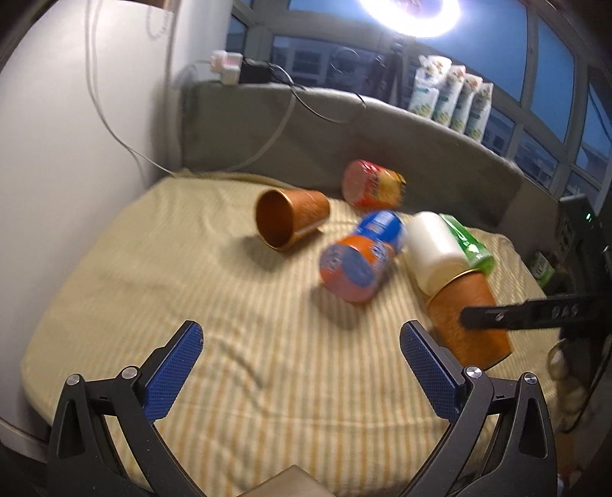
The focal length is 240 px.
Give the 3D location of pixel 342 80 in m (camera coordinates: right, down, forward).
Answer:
(0.195, -0.820, 0.879)

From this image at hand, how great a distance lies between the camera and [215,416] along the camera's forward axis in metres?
0.13

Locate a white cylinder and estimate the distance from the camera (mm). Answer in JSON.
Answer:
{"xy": [432, 249], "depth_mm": 241}

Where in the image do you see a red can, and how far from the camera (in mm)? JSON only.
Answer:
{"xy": [373, 183], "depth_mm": 362}

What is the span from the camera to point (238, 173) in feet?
1.46

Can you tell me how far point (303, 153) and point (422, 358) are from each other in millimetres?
414

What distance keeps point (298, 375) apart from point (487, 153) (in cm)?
57.6

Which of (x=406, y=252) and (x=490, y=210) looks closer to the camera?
(x=406, y=252)

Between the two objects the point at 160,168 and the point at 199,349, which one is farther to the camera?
the point at 160,168

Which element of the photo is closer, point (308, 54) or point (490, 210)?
point (490, 210)

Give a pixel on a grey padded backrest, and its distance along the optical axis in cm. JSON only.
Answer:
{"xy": [344, 137], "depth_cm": 39.8}

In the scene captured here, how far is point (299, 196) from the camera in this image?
0.888 feet

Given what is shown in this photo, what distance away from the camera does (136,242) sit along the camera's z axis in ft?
0.83

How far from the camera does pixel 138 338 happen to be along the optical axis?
15.9 centimetres

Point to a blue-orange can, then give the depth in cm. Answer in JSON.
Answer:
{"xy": [361, 256], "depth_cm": 20.4}

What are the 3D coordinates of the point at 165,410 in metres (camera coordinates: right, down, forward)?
(-0.049, 0.056, 0.061)

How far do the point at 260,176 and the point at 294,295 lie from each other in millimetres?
291

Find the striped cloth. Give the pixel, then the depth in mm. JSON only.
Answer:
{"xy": [191, 306], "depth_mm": 200}

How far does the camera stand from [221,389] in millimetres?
146

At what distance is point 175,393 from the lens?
0.07 m

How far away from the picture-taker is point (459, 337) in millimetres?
160

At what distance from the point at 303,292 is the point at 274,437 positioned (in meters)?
0.14
